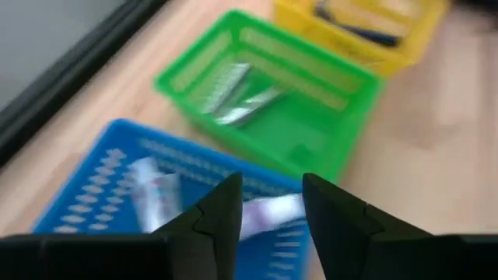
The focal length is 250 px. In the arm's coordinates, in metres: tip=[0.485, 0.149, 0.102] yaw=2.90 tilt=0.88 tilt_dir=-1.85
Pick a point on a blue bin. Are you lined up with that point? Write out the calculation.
Blue bin: at (90, 209)
Spot straight below the gripper: (264, 217)
Gap right in the picture ≈ -0.116 m
Gap up in the picture ≈ 0.007 m
Picture right, in the arm's axes = (cos(yaw), sin(yaw)) = (cos(2.90), sin(2.90)) = (-0.971, 0.239)
Picture up, in the arm's axes = (-sin(yaw), cos(yaw)) = (-0.239, -0.971)
Move = gap right × picture right + gap up × picture up = -0.116 × (-0.971, 0.239) + 0.007 × (-0.239, -0.971) = (0.111, -0.035) m
Goal = tip + move = (0.485, 0.149) + (0.111, -0.035) = (0.596, 0.114) m
Length of the move = √(0.111² + (-0.035)²) = 0.116 m
Lined up (within 0.02 m)? 0.116 ≥ 0.02, so no
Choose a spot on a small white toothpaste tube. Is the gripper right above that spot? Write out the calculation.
Small white toothpaste tube: at (156, 190)
Spot straight below the gripper: (264, 217)
Gap right in the picture ≈ -0.081 m
Gap up in the picture ≈ 0.029 m
Picture right, in the arm's axes = (cos(yaw), sin(yaw)) = (cos(2.90), sin(2.90)) = (-0.971, 0.239)
Picture up, in the arm's axes = (-sin(yaw), cos(yaw)) = (-0.239, -0.971)
Move = gap right × picture right + gap up × picture up = -0.081 × (-0.971, 0.239) + 0.029 × (-0.239, -0.971) = (0.072, -0.048) m
Goal = tip + move = (0.485, 0.149) + (0.072, -0.048) = (0.557, 0.101) m
Length of the move = √(0.072² + (-0.048)²) = 0.087 m
Lined up (within 0.02 m)? 0.087 ≥ 0.02, so no
